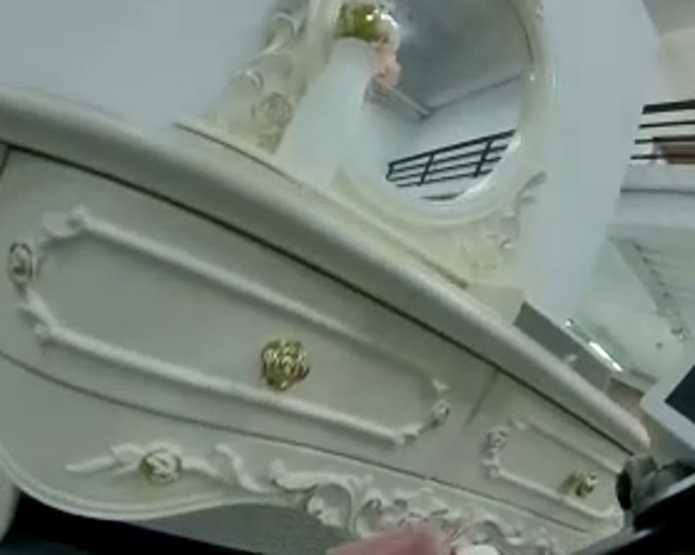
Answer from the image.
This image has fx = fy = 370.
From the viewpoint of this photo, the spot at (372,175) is 683 mm away.
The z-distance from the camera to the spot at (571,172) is 901 mm.
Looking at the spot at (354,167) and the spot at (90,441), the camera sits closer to the spot at (90,441).
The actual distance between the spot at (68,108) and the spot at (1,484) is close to 661 mm.
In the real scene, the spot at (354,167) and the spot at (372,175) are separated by 35 mm, point to point.
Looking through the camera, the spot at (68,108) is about 162 mm away.
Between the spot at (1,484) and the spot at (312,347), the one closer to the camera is the spot at (312,347).
